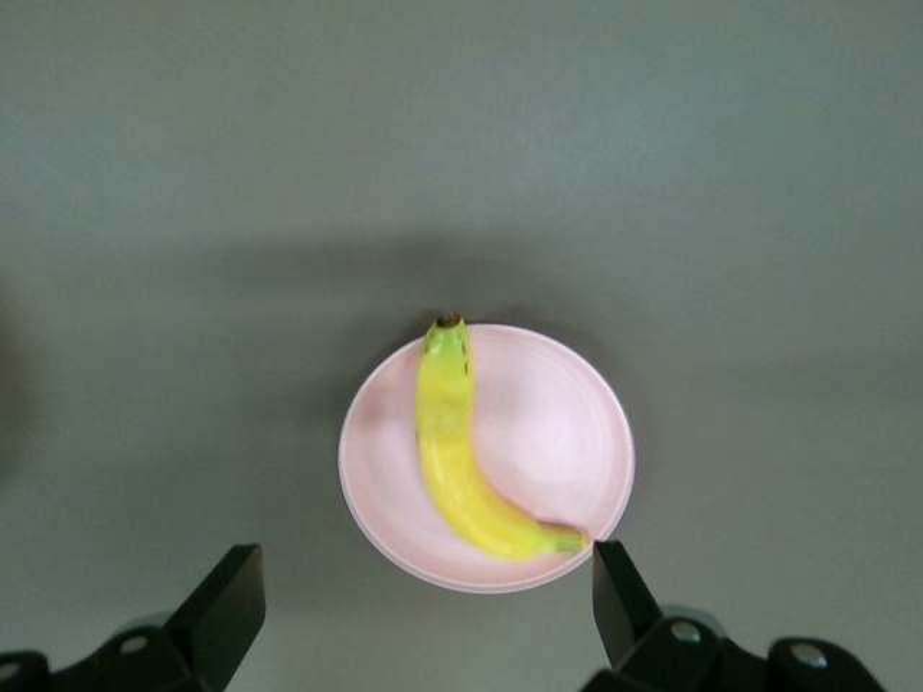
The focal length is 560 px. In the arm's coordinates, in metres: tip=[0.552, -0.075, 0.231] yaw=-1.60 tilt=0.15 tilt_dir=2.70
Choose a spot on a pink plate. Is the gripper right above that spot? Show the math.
Pink plate: at (553, 436)
Spot straight below the gripper: (463, 364)
Gap right in the picture ≈ 0.062 m
Gap up in the picture ≈ -0.060 m
Picture right, in the arm's axes = (cos(yaw), sin(yaw)) = (cos(-1.60), sin(-1.60)) = (-0.029, -1.000)
Picture up, in the arm's axes = (-sin(yaw), cos(yaw)) = (1.000, -0.029)
Move = gap right × picture right + gap up × picture up = 0.062 × (-0.029, -1.000) + (-0.060) × (1.000, -0.029) = (-0.062, -0.060) m
Goal = tip + move = (0.552, -0.075) + (-0.062, -0.060) = (0.490, -0.135) m
Length of the move = √((-0.062)² + (-0.060)²) = 0.086 m
Lined up (within 0.02 m)? 0.086 ≥ 0.02, so no
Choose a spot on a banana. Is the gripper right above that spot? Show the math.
Banana: at (479, 515)
Spot straight below the gripper: (463, 364)
Gap right in the picture ≈ 0.010 m
Gap up in the picture ≈ -0.110 m
Picture right, in the arm's axes = (cos(yaw), sin(yaw)) = (cos(-1.60), sin(-1.60)) = (-0.029, -1.000)
Picture up, in the arm's axes = (-sin(yaw), cos(yaw)) = (1.000, -0.029)
Move = gap right × picture right + gap up × picture up = 0.010 × (-0.029, -1.000) + (-0.110) × (1.000, -0.029) = (-0.110, -0.007) m
Goal = tip + move = (0.552, -0.075) + (-0.110, -0.007) = (0.442, -0.082) m
Length of the move = √((-0.110)² + (-0.007)²) = 0.110 m
Lined up (within 0.02 m)? 0.110 ≥ 0.02, so no
